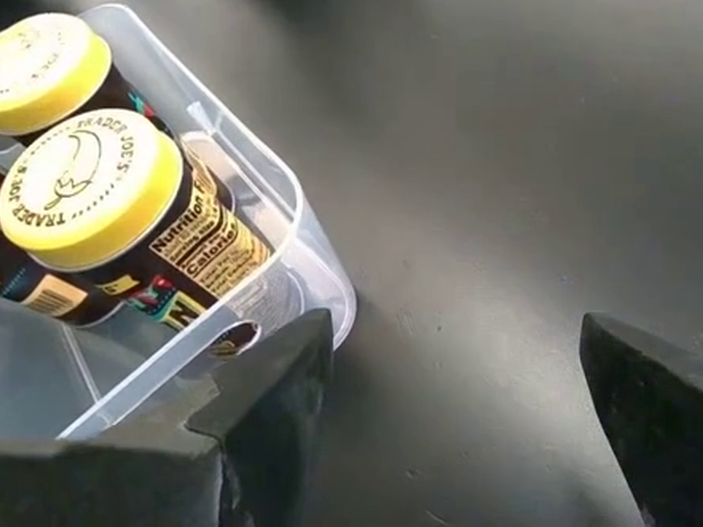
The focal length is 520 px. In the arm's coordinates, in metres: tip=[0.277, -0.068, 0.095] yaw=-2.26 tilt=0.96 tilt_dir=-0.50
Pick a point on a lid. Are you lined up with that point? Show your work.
Lid: pixel (94, 177)
Where the gripper would land if lowered vertically: (509, 437)
Error right in the picture ≈ -0.096 m
Error up in the picture ≈ 0.048 m
Picture right, in the arm's axes = (cos(yaw), sin(yaw)) = (cos(-2.26), sin(-2.26)) = (-0.636, -0.772)
Picture up, in the arm's axes = (-sin(yaw), cos(yaw)) = (0.772, -0.636)
Move = error right × picture right + error up × picture up = -0.096 × (-0.636, -0.772) + 0.048 × (0.772, -0.636) = (0.098, 0.044) m
Goal = tip + move = (0.277, -0.068) + (0.098, 0.044) = (0.375, -0.024) m
Length of the move = √(0.098² + 0.044²) = 0.107 m
Lined up (within 0.02 m)? 0.107 ≥ 0.02, so no
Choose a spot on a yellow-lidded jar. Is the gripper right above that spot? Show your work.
Yellow-lidded jar: pixel (112, 202)
Where the gripper would land if lowered vertically: (509, 437)
Error right in the picture ≈ -0.090 m
Error up in the picture ≈ 0.040 m
Picture right, in the arm's axes = (cos(yaw), sin(yaw)) = (cos(-2.26), sin(-2.26)) = (-0.636, -0.772)
Picture up, in the arm's axes = (-sin(yaw), cos(yaw)) = (0.772, -0.636)
Move = error right × picture right + error up × picture up = -0.090 × (-0.636, -0.772) + 0.040 × (0.772, -0.636) = (0.088, 0.044) m
Goal = tip + move = (0.277, -0.068) + (0.088, 0.044) = (0.365, -0.024) m
Length of the move = √(0.088² + 0.044²) = 0.098 m
Lined up (within 0.02 m)? 0.098 ≥ 0.02, so no
